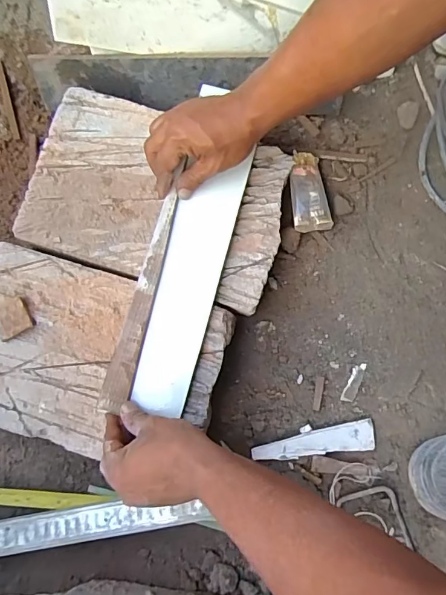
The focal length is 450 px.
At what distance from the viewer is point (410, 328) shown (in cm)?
56.7

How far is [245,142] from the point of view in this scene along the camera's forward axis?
18.02 inches

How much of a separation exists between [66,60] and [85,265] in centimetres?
25.9

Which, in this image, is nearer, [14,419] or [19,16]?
[14,419]

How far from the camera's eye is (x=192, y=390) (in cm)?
49.3

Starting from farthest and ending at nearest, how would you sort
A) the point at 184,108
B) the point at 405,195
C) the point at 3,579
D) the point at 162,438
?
the point at 405,195
the point at 3,579
the point at 184,108
the point at 162,438

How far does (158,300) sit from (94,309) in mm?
74

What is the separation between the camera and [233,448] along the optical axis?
548 mm

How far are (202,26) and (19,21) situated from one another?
0.914 ft

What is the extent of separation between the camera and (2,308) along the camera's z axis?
0.500 meters

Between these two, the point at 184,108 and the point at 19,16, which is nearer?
the point at 184,108

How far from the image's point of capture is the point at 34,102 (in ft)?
2.094

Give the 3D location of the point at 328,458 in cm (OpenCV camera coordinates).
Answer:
(12.6, 19.2, 53.9)

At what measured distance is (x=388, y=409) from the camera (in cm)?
55.1

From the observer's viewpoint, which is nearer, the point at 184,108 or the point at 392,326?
the point at 184,108

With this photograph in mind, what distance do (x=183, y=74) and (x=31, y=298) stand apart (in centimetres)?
33.3

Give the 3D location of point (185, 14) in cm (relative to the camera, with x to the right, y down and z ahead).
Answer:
(-4.4, -32.8, 52.5)

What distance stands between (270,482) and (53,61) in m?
0.545

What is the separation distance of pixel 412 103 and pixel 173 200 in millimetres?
368

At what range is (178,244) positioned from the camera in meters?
0.515

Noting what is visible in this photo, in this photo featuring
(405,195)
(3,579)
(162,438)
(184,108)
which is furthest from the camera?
(405,195)

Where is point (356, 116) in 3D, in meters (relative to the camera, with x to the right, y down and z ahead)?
(0.186, -0.251, 0.628)

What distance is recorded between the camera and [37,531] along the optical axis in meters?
0.490
